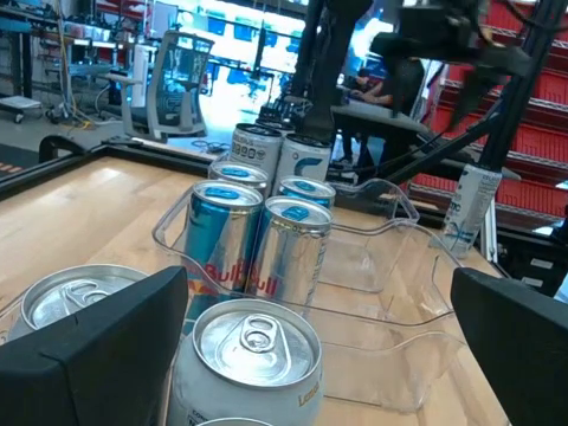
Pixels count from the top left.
How far are the spot at pixel x=43, y=167 and the spot at pixel x=503, y=310 from each other? [metres] -> 0.65
What's the z-distance of the spot at pixel x=559, y=103 from the camera? [metres] -> 1.65
In this image, is the spot at pixel x=252, y=83 over 5 m away from the camera? -> No.
